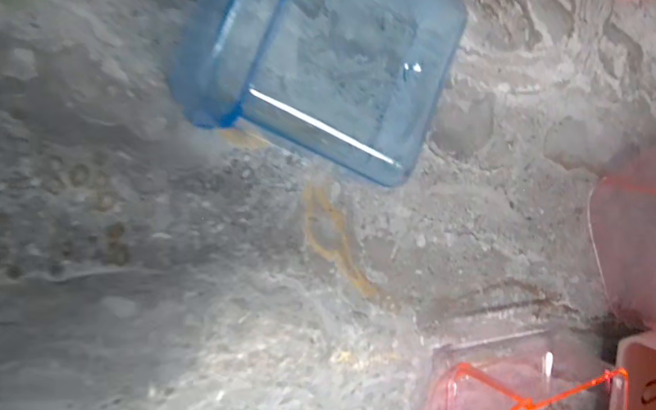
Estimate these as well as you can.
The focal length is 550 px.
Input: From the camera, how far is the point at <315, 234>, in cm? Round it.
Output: 15 cm
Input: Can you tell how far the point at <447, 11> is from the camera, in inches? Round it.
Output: 5 in
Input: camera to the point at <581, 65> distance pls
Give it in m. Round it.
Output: 0.18 m
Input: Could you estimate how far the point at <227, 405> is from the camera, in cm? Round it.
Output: 14 cm
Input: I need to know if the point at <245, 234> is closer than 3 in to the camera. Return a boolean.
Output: False
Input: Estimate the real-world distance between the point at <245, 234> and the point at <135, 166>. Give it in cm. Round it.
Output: 3 cm
